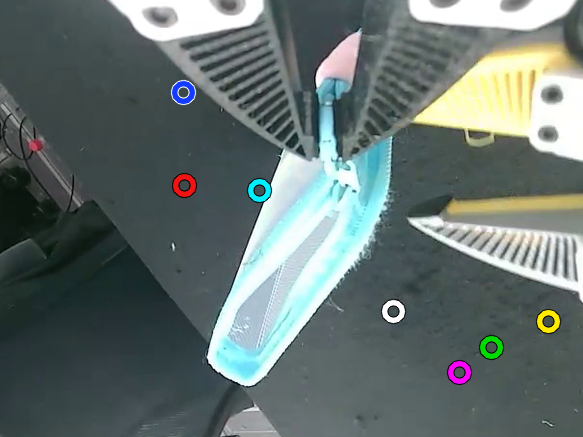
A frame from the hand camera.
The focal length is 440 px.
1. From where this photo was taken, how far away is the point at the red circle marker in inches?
approx. 16.4 in
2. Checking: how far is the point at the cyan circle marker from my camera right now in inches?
approx. 15.4 in
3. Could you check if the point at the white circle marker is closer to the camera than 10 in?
nope
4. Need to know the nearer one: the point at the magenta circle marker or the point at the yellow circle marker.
the point at the yellow circle marker
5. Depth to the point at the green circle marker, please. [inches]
approx. 15.2 in
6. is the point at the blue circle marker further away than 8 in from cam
yep
